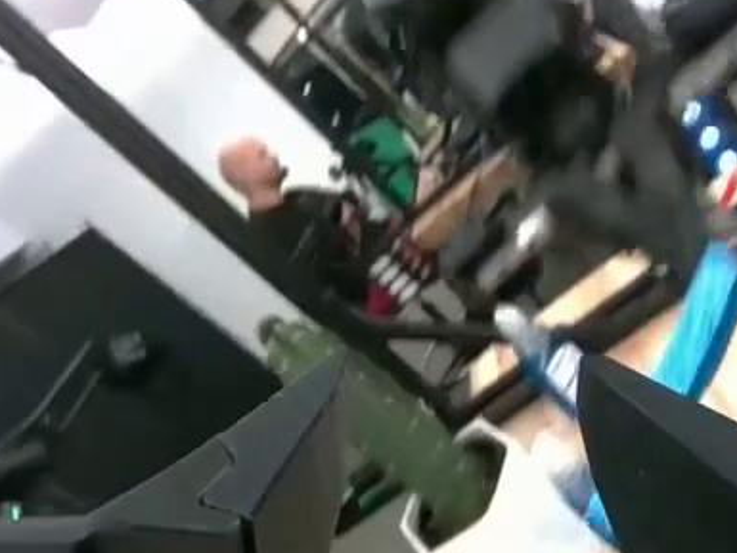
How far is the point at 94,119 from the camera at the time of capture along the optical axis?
72.1 centimetres

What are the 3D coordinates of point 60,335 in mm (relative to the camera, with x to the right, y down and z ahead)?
(-1457, 283, 3071)

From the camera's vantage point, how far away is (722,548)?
0.206ft

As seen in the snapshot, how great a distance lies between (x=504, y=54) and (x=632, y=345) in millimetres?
566

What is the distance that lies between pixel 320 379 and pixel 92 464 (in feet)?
9.754

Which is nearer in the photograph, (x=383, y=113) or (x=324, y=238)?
(x=324, y=238)

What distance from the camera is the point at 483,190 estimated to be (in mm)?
1737

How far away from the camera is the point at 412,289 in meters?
2.023

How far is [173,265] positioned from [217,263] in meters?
0.257

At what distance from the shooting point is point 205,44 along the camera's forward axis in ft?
9.967

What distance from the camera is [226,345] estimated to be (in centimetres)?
363.7

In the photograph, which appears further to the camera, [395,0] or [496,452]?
[496,452]

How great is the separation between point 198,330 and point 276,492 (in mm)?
3656

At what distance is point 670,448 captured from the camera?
0.072 metres

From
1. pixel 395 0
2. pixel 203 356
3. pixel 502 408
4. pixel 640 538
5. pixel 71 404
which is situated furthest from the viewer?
pixel 203 356

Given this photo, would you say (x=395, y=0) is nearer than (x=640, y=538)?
No

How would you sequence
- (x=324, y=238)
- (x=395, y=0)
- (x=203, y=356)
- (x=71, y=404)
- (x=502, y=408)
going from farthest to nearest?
(x=203, y=356) → (x=71, y=404) → (x=324, y=238) → (x=502, y=408) → (x=395, y=0)

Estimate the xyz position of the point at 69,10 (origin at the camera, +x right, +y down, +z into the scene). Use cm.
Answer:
(-139.4, -125.1, 303.1)

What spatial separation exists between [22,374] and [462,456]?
276.8cm

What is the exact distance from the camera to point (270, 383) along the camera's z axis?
3595mm

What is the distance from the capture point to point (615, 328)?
0.748m

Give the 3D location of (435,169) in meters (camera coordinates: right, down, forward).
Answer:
(0.224, -0.352, 2.036)

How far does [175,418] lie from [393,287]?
1642mm
